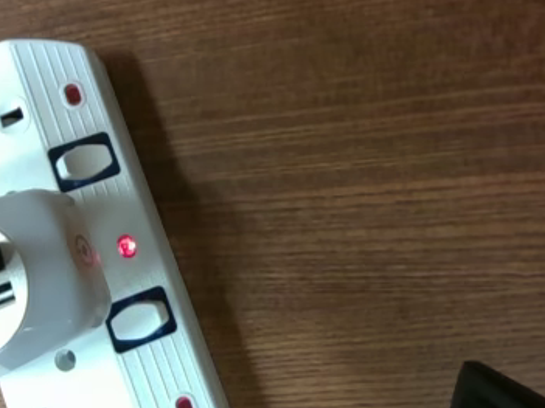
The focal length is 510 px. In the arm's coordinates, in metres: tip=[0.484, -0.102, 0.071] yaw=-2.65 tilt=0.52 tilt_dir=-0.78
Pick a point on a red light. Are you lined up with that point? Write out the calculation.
Red light: pixel (128, 242)
Where the gripper would land: (249, 316)
Error right in the image ~ -0.038 m
Error up in the image ~ 0.025 m
Image right, in the arm's axes = (cos(yaw), sin(yaw)) = (cos(-2.65), sin(-2.65)) = (-0.882, -0.472)
Image up, in the arm's axes = (-sin(yaw), cos(yaw)) = (0.472, -0.882)
Move = error right * image right + error up * image up = -0.038 * (-0.882, -0.472) + 0.025 * (0.472, -0.882) = (0.045, -0.004) m
Target = tip + move = (0.484, -0.102) + (0.045, -0.004) = (0.529, -0.106) m
Length of the move = sqrt(0.045**2 + (-0.004)**2) = 0.045 m
Lined up (within 0.02 m)? 0.045 >= 0.02, so no
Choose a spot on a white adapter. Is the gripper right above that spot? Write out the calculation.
White adapter: pixel (3, 318)
Where the gripper would land: (249, 316)
Error right in the image ~ -0.057 m
Error up in the image ~ 0.007 m
Image right, in the arm's axes = (cos(yaw), sin(yaw)) = (cos(-2.65), sin(-2.65)) = (-0.882, -0.472)
Image up, in the arm's axes = (-sin(yaw), cos(yaw)) = (0.472, -0.882)
Move = error right * image right + error up * image up = -0.057 * (-0.882, -0.472) + 0.007 * (0.472, -0.882) = (0.054, 0.021) m
Target = tip + move = (0.484, -0.102) + (0.054, 0.021) = (0.538, -0.081) m
Length of the move = sqrt(0.054**2 + 0.021**2) = 0.058 m
Lined up (within 0.02 m)? 0.058 >= 0.02, so no
